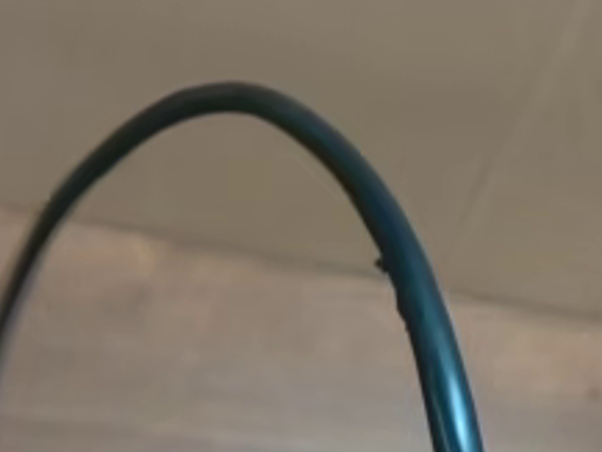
A string stretched from the spot at <522, 436> to the spot at <206, 20> would measure 0.379 meters.
Comparing the spot at <520, 375> with the spot at <506, 4>, the nearer to the camera is the spot at <506, 4>.
The estimated depth of the spot at <206, 20> from the camera is 0.593 meters.
From the viewpoint of this photo, the spot at <522, 436> is 0.681 meters away.
